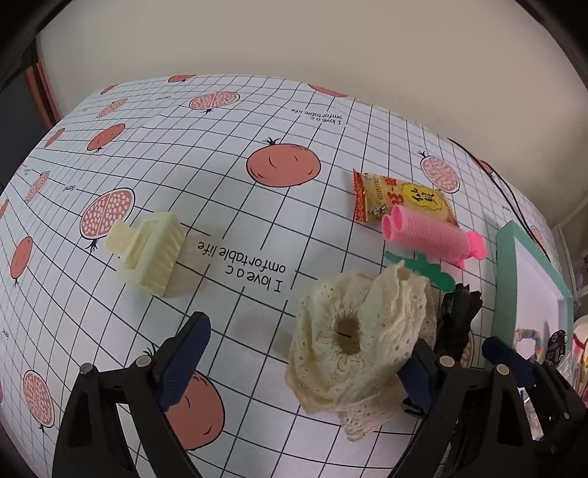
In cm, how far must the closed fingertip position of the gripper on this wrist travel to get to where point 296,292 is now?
2.2

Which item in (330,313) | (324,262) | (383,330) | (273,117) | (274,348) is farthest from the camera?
(273,117)

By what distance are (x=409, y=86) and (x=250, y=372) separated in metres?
0.42

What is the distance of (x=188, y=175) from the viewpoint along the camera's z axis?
19.0cm

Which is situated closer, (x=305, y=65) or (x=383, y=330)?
(x=383, y=330)

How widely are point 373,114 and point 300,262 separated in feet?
0.89

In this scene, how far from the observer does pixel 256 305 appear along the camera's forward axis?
5.65 inches

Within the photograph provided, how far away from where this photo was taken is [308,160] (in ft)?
0.69

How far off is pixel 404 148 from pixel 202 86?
0.34 m

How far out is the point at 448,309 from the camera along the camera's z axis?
0.13m

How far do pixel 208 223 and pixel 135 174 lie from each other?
120 millimetres

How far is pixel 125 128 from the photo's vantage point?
23.0 centimetres

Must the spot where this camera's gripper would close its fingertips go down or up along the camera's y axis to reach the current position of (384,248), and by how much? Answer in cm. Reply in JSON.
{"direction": "up", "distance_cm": 3.9}

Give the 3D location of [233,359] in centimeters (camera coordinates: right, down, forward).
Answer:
(-3.7, 6.6, 12.6)

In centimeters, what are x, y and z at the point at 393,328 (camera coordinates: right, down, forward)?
(4.0, 3.0, 8.0)

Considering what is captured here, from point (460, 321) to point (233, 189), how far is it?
8.17 inches

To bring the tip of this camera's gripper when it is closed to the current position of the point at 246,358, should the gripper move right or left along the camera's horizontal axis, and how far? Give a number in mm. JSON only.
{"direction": "left", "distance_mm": 29}

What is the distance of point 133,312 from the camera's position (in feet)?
0.42

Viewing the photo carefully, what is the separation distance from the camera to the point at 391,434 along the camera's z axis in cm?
10.7

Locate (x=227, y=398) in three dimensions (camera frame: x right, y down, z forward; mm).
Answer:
(-40, 89, 114)

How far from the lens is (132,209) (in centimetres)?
16.8

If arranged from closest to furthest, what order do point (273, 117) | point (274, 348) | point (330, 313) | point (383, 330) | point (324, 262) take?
point (383, 330), point (330, 313), point (274, 348), point (324, 262), point (273, 117)

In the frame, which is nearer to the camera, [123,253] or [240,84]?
[123,253]

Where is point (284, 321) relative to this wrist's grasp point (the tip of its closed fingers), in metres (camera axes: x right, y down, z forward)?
(-0.005, 0.009, 0.010)

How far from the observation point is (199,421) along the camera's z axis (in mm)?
104

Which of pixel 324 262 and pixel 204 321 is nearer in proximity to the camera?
pixel 204 321

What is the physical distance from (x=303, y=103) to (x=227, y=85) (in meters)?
0.15
